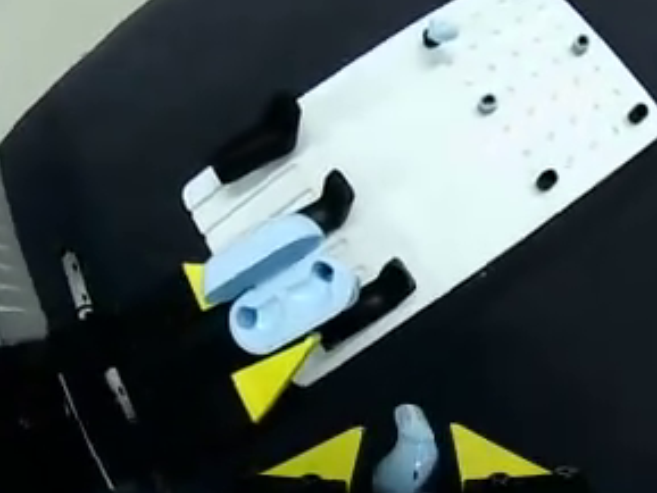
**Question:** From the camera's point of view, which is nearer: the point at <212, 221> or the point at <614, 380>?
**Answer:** Closer: the point at <614, 380>

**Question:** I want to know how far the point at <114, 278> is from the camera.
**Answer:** Approximately 34.1 cm.

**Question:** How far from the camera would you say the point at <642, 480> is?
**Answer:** Estimated at 23.4 cm.

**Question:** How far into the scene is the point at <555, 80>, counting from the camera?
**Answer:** Roughly 27.1 cm.

